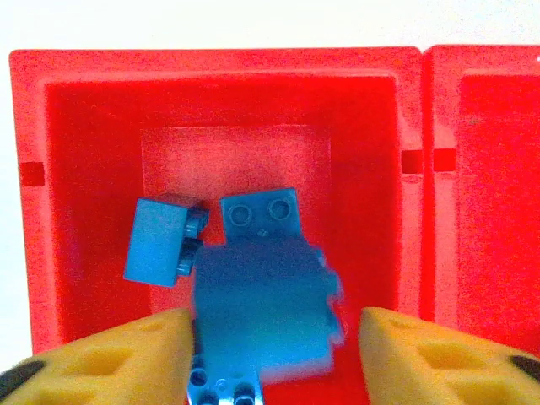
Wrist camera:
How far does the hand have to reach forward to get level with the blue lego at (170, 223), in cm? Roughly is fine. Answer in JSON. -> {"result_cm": 4}
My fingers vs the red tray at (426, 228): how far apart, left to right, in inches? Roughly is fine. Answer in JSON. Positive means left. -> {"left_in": -2}
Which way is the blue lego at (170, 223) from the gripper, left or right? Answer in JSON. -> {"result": "left"}
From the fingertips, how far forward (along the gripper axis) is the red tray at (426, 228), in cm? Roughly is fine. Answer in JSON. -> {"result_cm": 2}
